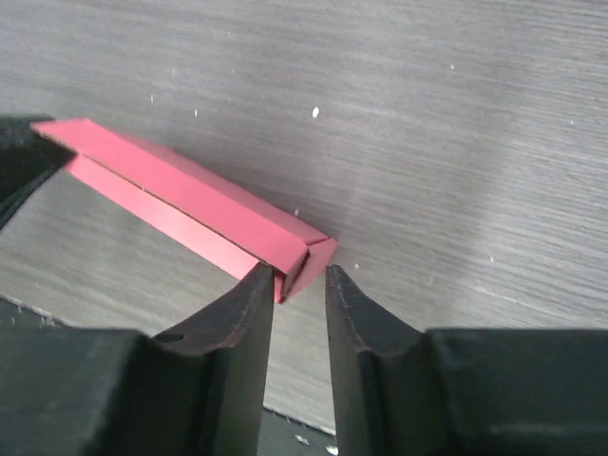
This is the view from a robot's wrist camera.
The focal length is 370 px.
Between the surface at <537, 202> and the surface at <258, 165>, the one more in the foreground is the surface at <537, 202>.
The camera is separated from the surface at <315, 231> by 21cm.
The range from the camera to the surface at <423, 30> is 21cm.
The distance from the camera to the surface at <423, 112> is 21cm.
Judging by eye, the surface at <522, 67> is 20cm from the camera.
The distance from the camera to the surface at <471, 190> comes out to 21cm.
